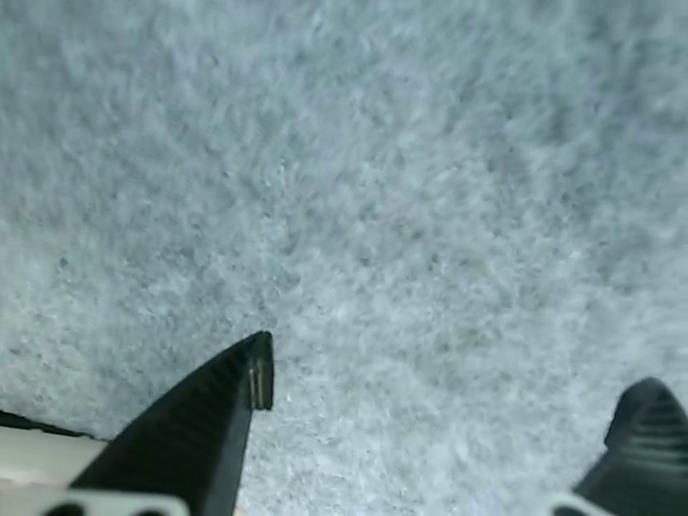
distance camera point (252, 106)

It's about 4.5 inches away.

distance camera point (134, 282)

It's about 5.5 inches away.

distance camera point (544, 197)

It's about 4.7 inches away.

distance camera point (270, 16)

It's about 4.1 inches away.

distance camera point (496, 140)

It's about 4.5 inches away.

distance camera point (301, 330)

It's about 5.7 inches away.

